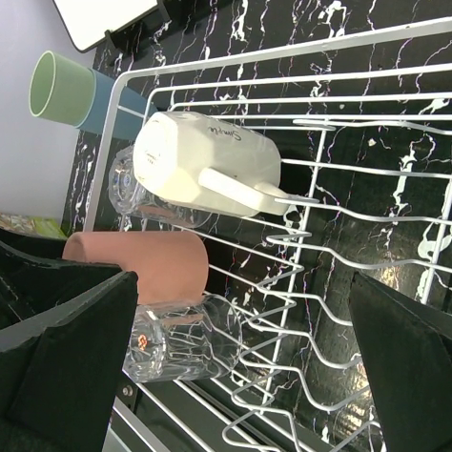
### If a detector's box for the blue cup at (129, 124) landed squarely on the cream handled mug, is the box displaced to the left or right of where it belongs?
right

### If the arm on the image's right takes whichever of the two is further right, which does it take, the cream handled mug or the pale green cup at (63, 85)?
the cream handled mug

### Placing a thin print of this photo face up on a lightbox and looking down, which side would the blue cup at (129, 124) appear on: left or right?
left

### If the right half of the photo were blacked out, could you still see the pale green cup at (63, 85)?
yes

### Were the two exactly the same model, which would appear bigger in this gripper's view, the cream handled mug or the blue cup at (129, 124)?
the cream handled mug

